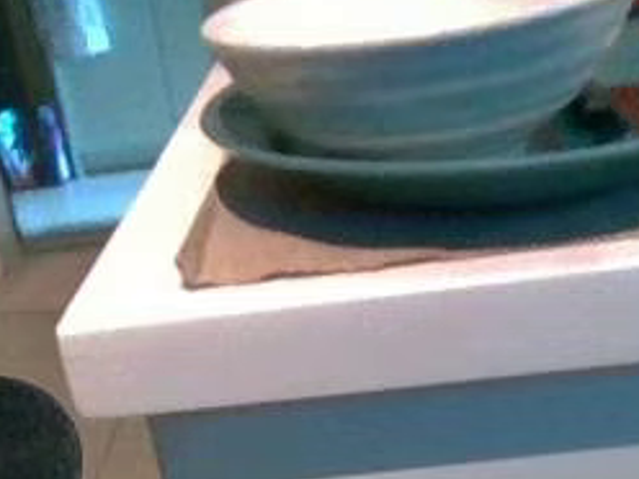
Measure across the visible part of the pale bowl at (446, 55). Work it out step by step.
Actual span ≈ 12.6 cm
Edges: (231, 80), (620, 35)
Span in pixels = √((620 − 231)² + (80 − 35)²) = 392 px
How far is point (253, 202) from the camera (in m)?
0.382
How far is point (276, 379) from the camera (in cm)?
31.8
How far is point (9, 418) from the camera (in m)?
0.089
